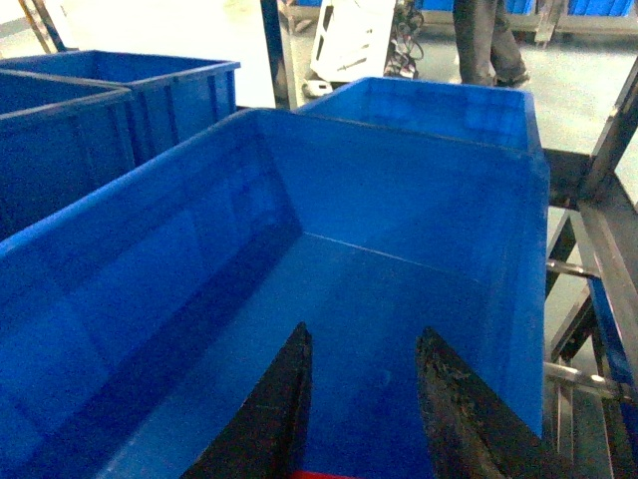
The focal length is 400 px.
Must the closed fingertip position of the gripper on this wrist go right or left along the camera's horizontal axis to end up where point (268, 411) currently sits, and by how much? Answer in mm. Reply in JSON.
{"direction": "left", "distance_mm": 19}

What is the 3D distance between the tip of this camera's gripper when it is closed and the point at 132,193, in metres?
0.291

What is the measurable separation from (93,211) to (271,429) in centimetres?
29.0

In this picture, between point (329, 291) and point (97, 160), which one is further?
point (97, 160)

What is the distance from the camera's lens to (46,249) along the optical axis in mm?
271

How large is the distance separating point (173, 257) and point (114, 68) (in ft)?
2.881

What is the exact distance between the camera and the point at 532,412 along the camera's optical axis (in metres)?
0.170

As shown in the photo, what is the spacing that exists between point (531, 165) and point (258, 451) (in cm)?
37.2

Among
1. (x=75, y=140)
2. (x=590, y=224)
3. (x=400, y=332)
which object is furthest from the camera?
(x=590, y=224)

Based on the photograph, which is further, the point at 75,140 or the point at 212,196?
the point at 75,140

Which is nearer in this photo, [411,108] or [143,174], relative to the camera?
[143,174]

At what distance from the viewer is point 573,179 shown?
2.530ft

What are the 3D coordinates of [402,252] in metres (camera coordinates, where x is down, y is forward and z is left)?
(0.004, 0.495, -0.095)

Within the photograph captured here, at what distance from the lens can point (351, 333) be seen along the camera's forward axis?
0.415 m

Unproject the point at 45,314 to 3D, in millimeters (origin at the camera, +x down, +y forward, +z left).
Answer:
(46, 282, 199)

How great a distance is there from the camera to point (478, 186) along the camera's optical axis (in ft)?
1.331

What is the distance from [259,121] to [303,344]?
0.422 metres

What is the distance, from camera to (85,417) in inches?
13.07

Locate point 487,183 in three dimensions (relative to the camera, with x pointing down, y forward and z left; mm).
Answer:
(-67, 399, -163)

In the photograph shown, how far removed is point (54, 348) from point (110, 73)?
973mm

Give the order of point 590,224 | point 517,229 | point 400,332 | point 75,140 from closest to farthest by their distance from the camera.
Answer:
1. point 517,229
2. point 400,332
3. point 75,140
4. point 590,224

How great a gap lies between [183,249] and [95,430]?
0.573 feet

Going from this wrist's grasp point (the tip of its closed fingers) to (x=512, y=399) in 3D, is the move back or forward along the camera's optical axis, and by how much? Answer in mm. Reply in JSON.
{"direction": "forward", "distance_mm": 74}

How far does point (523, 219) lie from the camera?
30.5 cm

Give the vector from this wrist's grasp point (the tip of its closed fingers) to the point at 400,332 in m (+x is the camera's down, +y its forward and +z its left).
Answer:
(0.064, 0.313, -0.068)

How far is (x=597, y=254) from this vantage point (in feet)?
2.037

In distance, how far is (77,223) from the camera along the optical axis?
0.946 ft
